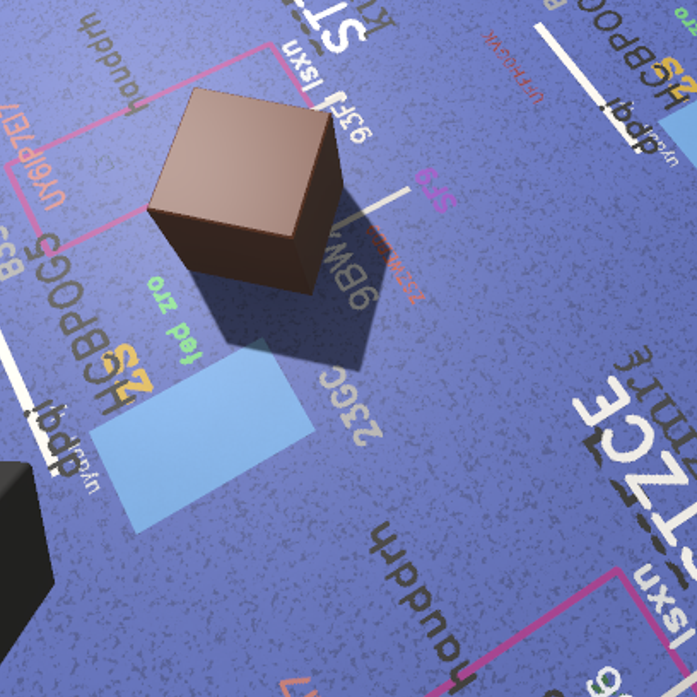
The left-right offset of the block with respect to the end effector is 0.05 meters left.
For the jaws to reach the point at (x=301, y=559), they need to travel 0.04 meters left, 0.06 meters down and 0.07 meters forward.
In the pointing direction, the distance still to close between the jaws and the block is 0.10 meters.
